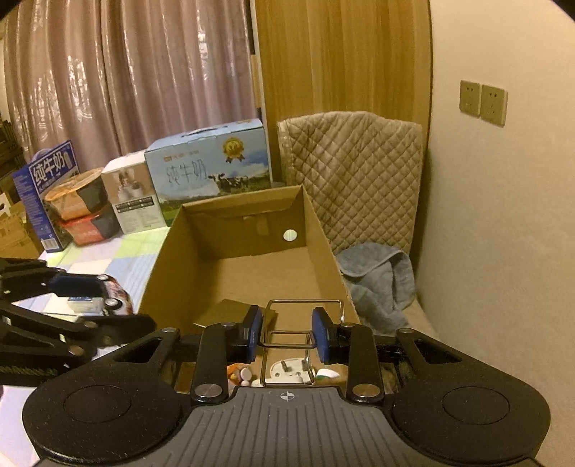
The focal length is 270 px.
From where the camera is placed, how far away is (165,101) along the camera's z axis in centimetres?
125.0

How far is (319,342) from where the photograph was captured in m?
0.104

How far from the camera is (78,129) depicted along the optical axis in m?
1.190

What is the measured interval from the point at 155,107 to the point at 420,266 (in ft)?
5.154

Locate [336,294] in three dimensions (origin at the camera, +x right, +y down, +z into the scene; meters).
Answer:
(0.053, 0.050, 0.286)

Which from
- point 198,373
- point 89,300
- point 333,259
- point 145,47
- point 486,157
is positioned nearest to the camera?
point 198,373

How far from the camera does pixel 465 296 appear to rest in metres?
0.640

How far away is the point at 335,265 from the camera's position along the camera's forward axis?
0.898 feet

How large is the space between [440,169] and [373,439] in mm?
837

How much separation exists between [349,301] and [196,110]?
145.4 cm

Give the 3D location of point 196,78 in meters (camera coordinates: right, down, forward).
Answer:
(-0.494, -0.920, 1.175)

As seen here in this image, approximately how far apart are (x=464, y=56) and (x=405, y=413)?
2.519 ft

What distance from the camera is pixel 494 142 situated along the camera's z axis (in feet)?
1.451

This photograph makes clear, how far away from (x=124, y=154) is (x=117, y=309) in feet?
5.090

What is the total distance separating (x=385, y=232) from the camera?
783 mm

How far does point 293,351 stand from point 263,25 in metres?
0.708

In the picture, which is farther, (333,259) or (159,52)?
(159,52)

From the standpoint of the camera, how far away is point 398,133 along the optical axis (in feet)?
2.094

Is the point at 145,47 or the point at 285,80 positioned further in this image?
the point at 145,47

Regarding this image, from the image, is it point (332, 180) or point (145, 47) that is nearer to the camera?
point (332, 180)

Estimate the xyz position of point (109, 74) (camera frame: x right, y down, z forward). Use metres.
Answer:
(-0.989, -0.966, 1.004)

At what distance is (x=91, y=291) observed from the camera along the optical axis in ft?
0.532

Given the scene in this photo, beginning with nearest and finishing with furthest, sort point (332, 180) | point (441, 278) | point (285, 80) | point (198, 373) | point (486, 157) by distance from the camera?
point (198, 373) → point (486, 157) → point (285, 80) → point (332, 180) → point (441, 278)
